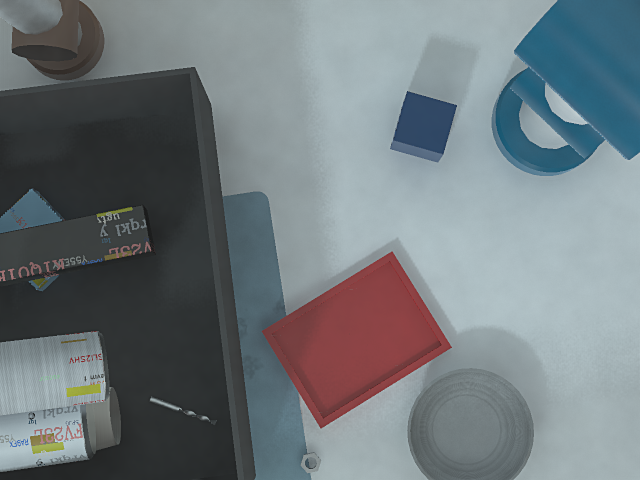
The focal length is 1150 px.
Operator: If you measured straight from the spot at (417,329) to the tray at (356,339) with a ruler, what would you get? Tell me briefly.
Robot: Somewhere around 0.2 feet.
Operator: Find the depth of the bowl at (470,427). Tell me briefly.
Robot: That's 4.0 feet.
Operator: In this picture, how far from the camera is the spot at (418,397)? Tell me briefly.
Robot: The camera is 3.9 feet from the spot at (418,397).
